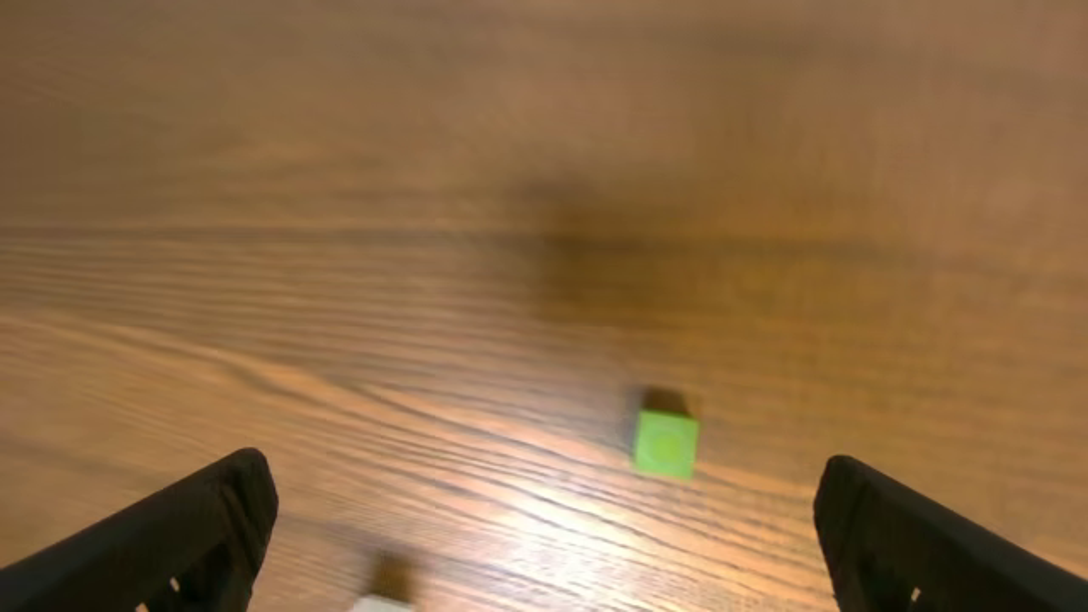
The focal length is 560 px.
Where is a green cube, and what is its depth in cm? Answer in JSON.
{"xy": [667, 441], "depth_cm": 26.0}
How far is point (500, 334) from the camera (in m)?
0.303
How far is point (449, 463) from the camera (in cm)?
29.4
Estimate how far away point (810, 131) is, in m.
0.297
